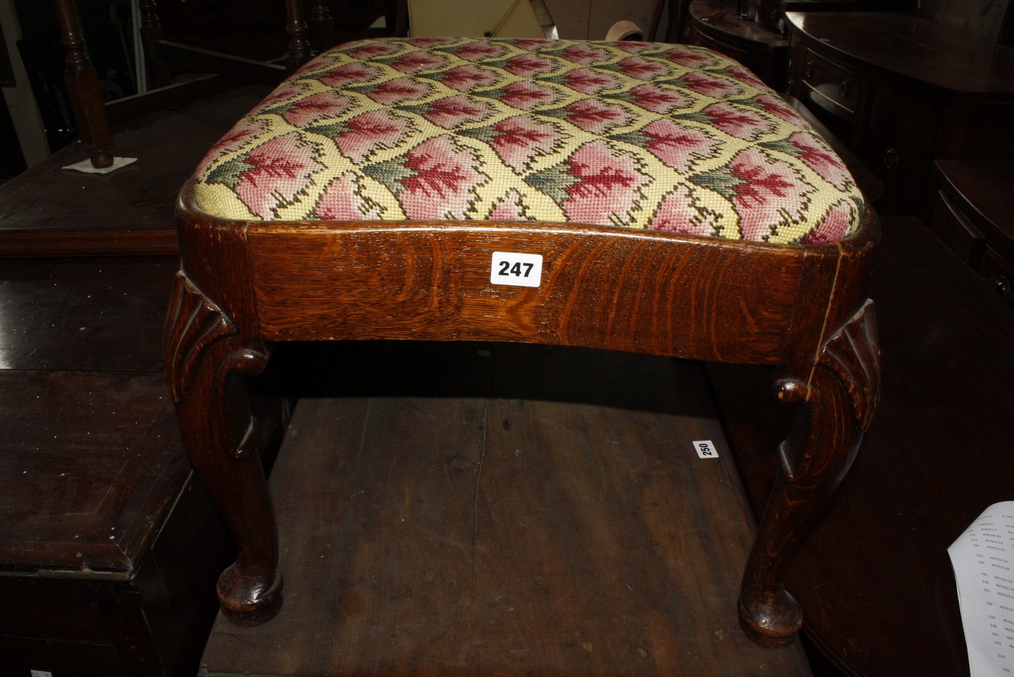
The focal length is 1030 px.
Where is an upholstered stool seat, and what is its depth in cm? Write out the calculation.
Pixel: (526, 246)
Opposite edges: (182, 241), (866, 257)
Span in pixels = √((866 − 182)² + (257 − 241)²) = 684 px
True span ≈ 51.0 cm
Depth = focal length × true span ÷ span in pixels = 1030 × 51.0 ÷ 684 = 76.8 cm
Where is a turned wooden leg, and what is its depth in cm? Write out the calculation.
Pixel: (226, 443)
Opposite edges: (180, 272), (263, 619)
Span in pixels = √((263 − 180)² + (619 − 272)²) = 357 px
True span ≈ 28.4 cm
Depth = focal length × true span ÷ span in pixels = 1030 × 28.4 ÷ 357 = 81.9 cm
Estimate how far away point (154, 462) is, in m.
0.961
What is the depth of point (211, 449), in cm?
82.1
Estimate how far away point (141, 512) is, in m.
0.902
